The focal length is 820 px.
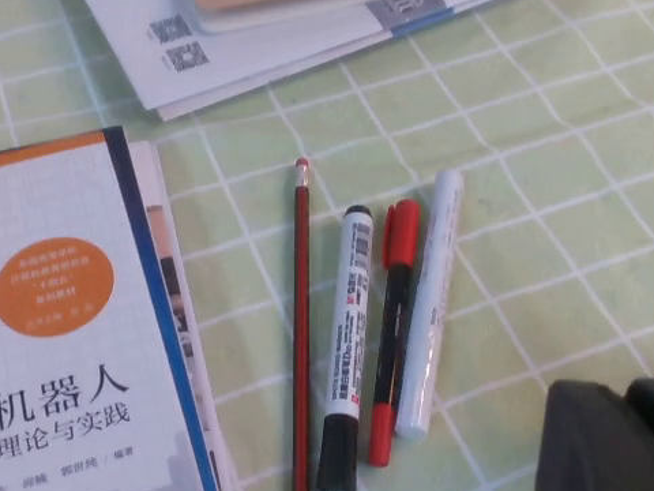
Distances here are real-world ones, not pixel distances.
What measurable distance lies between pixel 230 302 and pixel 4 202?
114mm

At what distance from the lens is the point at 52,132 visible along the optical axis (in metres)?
0.46

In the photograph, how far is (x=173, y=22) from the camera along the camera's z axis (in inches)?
18.93

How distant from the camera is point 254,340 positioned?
382mm

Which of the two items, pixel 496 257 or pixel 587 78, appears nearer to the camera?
pixel 496 257

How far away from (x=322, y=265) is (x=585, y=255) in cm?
13.0

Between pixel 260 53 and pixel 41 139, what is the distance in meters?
0.13

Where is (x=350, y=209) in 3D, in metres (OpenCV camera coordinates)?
(0.012, -0.018, 0.414)

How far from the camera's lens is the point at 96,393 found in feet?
1.06

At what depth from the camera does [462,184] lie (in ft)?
1.44

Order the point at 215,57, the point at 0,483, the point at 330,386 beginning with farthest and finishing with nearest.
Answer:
1. the point at 215,57
2. the point at 330,386
3. the point at 0,483

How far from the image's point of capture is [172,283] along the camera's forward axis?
392 mm

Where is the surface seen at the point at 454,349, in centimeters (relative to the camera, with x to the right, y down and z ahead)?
(5.9, 4.8, 38.2)

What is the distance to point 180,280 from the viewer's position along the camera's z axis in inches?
15.69

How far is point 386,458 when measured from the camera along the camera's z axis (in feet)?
1.13

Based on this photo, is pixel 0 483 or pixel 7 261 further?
pixel 7 261

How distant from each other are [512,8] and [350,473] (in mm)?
326

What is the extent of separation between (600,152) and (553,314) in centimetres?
11.1

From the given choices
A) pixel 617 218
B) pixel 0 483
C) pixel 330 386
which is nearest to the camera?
pixel 0 483

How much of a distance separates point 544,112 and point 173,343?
0.26 metres

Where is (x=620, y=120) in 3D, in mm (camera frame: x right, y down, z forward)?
(163, -69, 471)

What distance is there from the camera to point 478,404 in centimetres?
36.6

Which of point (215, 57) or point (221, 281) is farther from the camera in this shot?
point (215, 57)
